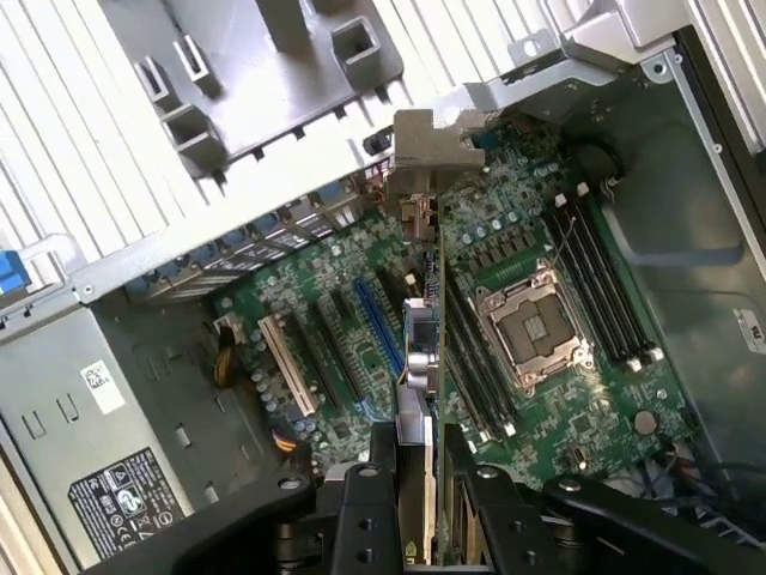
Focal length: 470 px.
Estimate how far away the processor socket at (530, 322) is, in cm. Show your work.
True size ~ 8.0 cm
Edge pixels: (513, 284), (554, 373)
Size in the image = sqrt((554 - 513)**2 + (373 - 284)**2) = 98 px
Depth = focal length * true size / size in the image = 470 * 8.0 / 98 = 38.4 cm
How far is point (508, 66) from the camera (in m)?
0.254
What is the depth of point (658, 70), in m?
0.239
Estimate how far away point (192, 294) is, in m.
0.339
